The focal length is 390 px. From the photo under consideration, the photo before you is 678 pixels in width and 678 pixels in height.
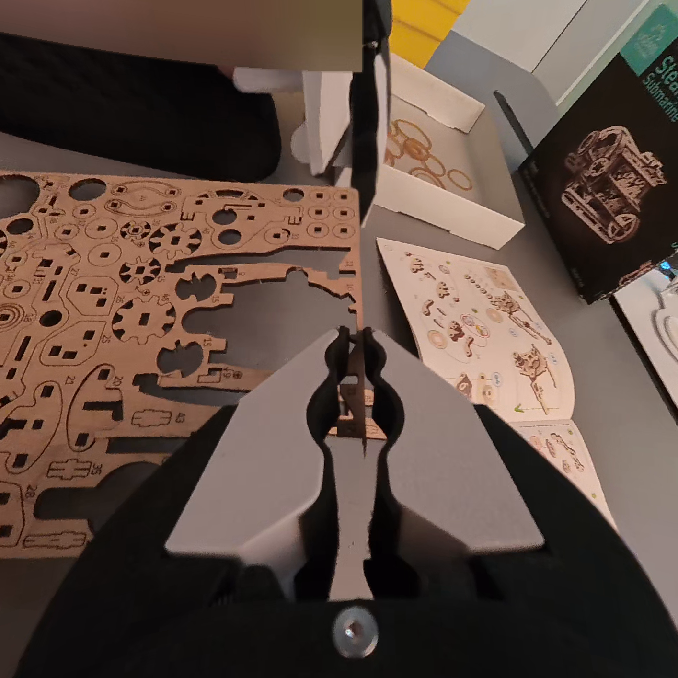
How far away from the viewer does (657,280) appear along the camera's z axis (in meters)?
0.48

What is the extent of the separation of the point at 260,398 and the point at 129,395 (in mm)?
75

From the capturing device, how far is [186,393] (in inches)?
6.72

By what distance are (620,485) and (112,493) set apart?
324 millimetres

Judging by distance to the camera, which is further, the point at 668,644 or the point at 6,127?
the point at 6,127

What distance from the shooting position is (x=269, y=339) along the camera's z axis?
0.707 feet

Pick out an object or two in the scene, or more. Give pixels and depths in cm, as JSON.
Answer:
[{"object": "black kit box", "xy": [658, 162], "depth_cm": 32.7}, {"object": "sheet", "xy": [101, 301], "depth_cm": 16.4}]

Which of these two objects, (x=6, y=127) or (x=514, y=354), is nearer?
(x=6, y=127)

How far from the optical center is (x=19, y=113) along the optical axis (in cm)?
21.4

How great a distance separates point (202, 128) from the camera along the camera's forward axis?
254 millimetres

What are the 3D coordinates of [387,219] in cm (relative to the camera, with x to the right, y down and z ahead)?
(4.0, -9.5, 31.6)

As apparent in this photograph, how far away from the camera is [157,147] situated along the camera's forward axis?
23.9cm

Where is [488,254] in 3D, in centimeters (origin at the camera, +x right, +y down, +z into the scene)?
(13.8, -7.6, 35.3)

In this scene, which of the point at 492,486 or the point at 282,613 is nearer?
the point at 282,613

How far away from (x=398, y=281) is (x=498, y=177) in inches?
7.81

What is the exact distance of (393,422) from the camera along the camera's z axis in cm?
9.6

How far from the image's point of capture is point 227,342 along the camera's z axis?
204mm

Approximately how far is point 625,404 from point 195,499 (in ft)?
1.24
